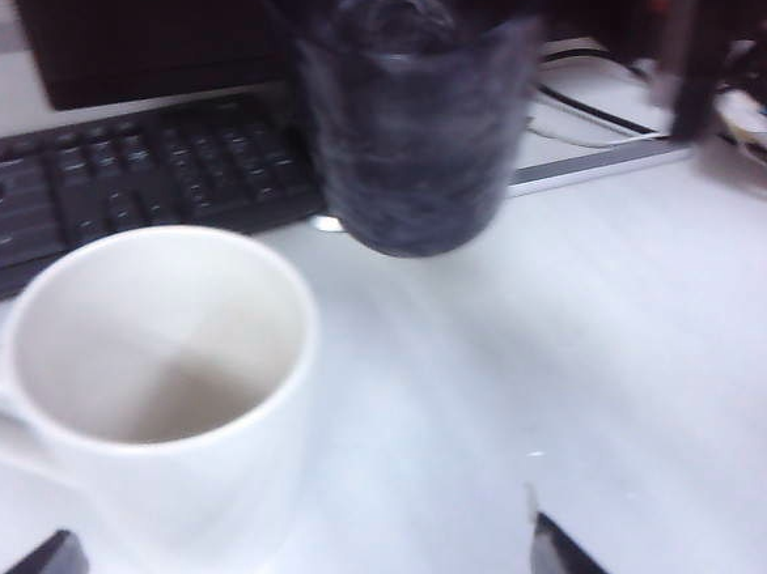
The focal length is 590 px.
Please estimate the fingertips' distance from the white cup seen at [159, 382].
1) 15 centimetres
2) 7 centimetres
1
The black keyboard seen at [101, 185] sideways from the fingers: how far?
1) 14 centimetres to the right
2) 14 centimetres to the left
2
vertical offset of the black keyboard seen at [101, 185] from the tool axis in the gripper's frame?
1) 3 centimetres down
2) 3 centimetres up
1
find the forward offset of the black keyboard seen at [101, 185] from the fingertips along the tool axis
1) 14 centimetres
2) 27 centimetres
2
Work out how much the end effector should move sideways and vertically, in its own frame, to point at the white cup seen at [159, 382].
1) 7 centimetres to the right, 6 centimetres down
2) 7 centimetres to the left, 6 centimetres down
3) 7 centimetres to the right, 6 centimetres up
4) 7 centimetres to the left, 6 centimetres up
2
